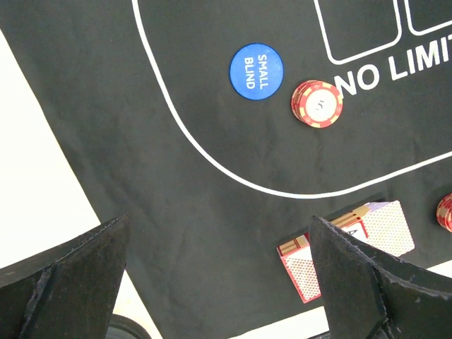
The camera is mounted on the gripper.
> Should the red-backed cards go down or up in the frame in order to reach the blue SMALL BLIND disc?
up
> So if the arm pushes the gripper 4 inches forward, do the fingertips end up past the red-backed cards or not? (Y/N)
Y
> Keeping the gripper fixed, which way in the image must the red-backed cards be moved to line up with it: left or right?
left
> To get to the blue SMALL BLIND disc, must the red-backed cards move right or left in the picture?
left
